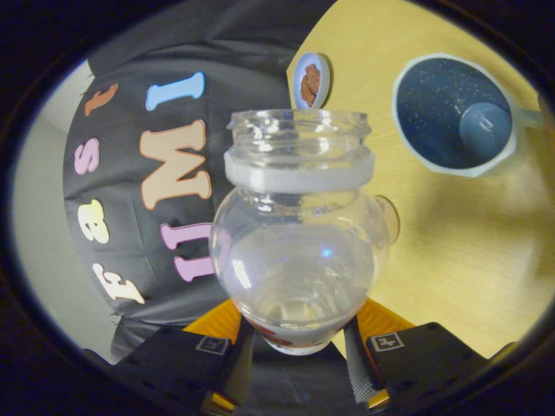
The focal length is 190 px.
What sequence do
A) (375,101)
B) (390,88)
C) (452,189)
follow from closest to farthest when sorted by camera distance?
1. (452,189)
2. (390,88)
3. (375,101)

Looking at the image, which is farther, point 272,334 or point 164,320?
point 164,320

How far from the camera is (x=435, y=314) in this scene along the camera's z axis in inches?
6.12

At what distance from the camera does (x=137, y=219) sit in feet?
2.241

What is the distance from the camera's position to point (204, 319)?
92 millimetres

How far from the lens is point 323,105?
398 mm

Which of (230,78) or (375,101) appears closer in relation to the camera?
(375,101)

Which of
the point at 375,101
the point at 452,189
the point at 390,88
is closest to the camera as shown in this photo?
the point at 452,189

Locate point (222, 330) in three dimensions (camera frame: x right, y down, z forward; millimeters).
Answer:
(-33, 76, 82)

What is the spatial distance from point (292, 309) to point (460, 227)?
0.205 meters

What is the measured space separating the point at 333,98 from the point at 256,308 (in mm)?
454

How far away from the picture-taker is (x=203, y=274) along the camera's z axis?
2.539ft

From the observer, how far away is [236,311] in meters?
0.105

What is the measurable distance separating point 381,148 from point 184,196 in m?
0.697

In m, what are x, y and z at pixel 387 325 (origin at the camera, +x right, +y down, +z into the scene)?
(0.058, 0.074, 0.073)

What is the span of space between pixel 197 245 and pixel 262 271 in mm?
774

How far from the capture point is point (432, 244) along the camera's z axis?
0.181 meters

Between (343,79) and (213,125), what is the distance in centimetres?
55.1

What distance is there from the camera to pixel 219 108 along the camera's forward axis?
2.196 ft

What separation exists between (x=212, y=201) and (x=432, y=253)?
71.8cm

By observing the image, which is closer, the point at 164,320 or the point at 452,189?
the point at 452,189

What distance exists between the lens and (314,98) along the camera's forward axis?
390mm

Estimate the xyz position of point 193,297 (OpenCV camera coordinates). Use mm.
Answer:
(-426, 492, 786)
